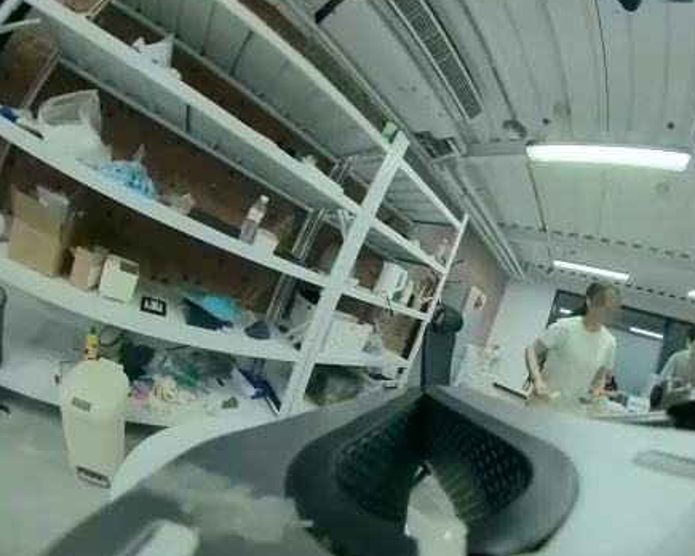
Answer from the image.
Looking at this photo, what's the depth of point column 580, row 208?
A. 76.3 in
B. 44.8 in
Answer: A
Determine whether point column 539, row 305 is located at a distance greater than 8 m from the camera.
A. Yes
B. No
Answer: B
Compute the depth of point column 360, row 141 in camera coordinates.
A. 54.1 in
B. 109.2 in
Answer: A
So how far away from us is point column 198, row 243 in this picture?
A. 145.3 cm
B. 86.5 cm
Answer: A
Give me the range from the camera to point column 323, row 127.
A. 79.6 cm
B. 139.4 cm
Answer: B
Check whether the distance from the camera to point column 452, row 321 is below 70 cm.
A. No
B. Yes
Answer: A
